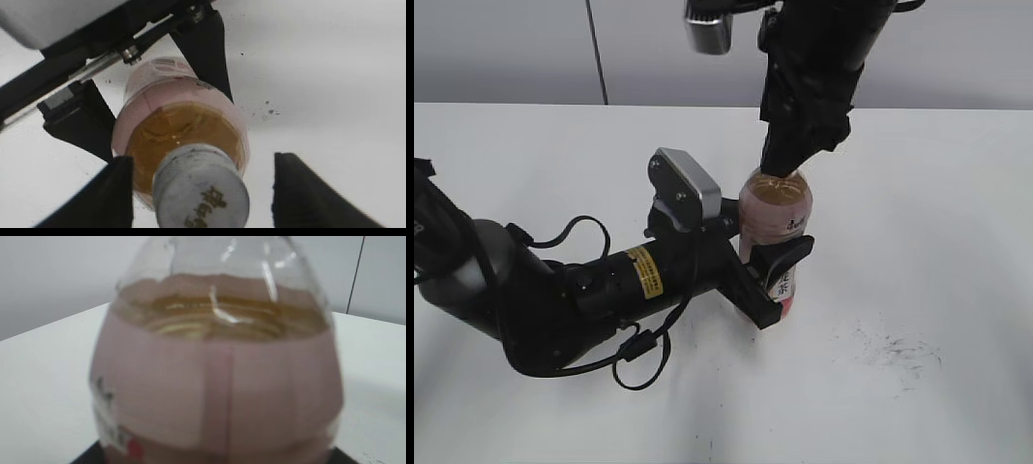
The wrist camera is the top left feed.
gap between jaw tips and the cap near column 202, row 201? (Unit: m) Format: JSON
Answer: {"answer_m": 0.015}
